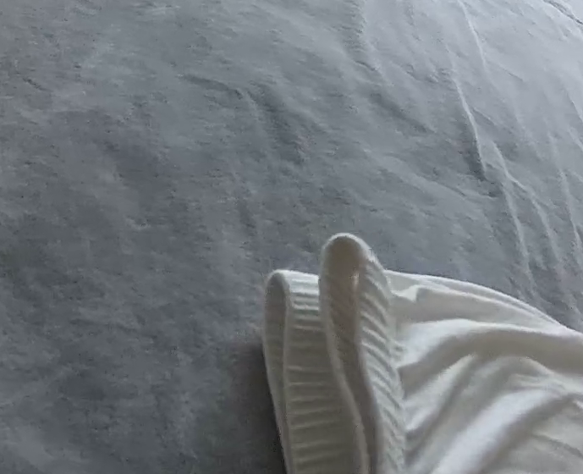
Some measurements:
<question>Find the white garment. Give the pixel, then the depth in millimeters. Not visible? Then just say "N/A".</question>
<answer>(531, 422), 225 mm</answer>
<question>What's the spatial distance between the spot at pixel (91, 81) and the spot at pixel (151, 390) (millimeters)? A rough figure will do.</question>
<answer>131</answer>
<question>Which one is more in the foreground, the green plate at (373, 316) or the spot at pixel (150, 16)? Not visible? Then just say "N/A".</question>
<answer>N/A</answer>
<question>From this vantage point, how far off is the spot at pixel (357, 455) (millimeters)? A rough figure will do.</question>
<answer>151</answer>
